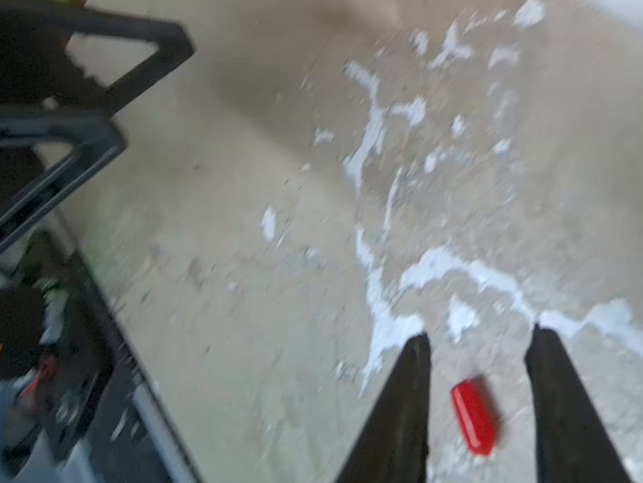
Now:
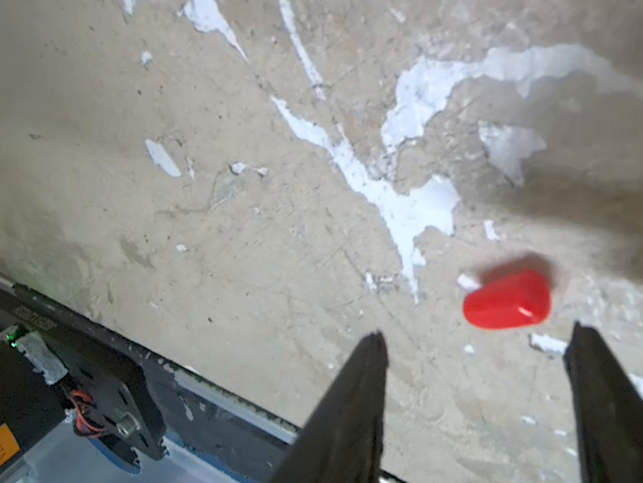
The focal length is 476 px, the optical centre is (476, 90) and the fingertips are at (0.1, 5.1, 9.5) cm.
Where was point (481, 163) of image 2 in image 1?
[443, 319]
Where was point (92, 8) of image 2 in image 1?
[297, 129]
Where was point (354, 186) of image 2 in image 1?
[369, 298]
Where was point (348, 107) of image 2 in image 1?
[393, 252]
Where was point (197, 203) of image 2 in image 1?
[267, 261]
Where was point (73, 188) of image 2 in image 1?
[192, 210]
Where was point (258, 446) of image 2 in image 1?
out of view
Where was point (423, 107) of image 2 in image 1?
[430, 272]
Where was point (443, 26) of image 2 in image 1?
[460, 237]
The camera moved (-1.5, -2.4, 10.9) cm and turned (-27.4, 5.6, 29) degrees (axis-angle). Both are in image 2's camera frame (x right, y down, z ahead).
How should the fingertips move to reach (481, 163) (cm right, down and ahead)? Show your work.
Same point in image 1: (443, 319)
Lens distortion: small, but non-square pixels can throw off triangulation
Estimated depth ≈ 11.5 cm
Right of the camera ≈ 0.1 cm
Down from the camera ≈ 1.6 cm
From the fingertips = (right, down, depth) - fingertips = (0.1, 1.6, 11.5) - (0.1, 5.1, 9.5) = (0.0, -3.5, 2.0) cm
If I closed now, would that point be between the fingertips? no
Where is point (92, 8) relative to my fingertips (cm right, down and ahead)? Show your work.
Same point in image 1: (297, 129)
Lens distortion: small
Corrected for the turn = (297, 129) rotated by (27.4, -5.6, -29) degrees = (222, 3)
Parallax in x = 222 - 92 = 130 px
Pixels from centre = 222 - 476 = -254 px
Depth = (focal length · move right - pixels from centre · move ahead) / parallax = (476 · (-1.5) - (-254) · 10.9) / 130 = (-714 - (-2768.6)) / 130 = 2054.6 / 130 = 15.8 cm
Right of the camera = (x - centre x) · depth / focal length = (92 - 476) · 15.8 / 476 = -12.7 cm
Down from the camera = (y - centre y) · depth / focal length = (8 - 90) · 15.8 / 476 = -2.7 cm
From the fingertips = (right, down, depth) - fingertips = (-12.7, -2.7, 15.8) - (0.1, 5.1, 9.5) = (-12.8, -7.8, 6.3) cm
If I closed now, would that point be between the fingertips? no
